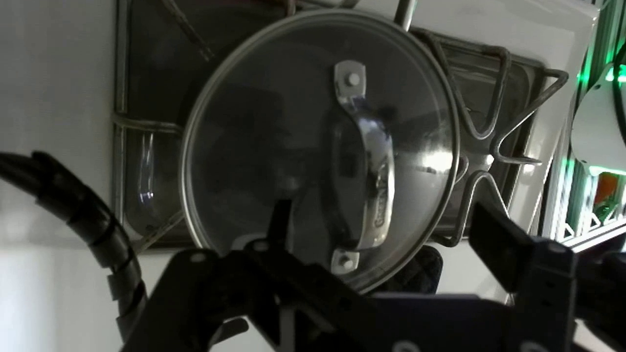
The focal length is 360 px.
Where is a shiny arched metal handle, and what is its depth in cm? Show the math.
Position in the image: (379, 189)
Edges: (360, 63), (371, 247)
Size in the image = √((371 − 360)² + (247 − 63)²) = 184 px
Real size ≈ 9.4 cm
Distance = focal length × real size ÷ size in the image = 360 × 9.4 ÷ 184 = 18.4 cm
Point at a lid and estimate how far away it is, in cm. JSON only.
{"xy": [272, 144], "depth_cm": 18.2}
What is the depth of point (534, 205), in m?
0.47
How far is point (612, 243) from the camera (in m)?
0.76
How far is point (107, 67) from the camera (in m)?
0.25
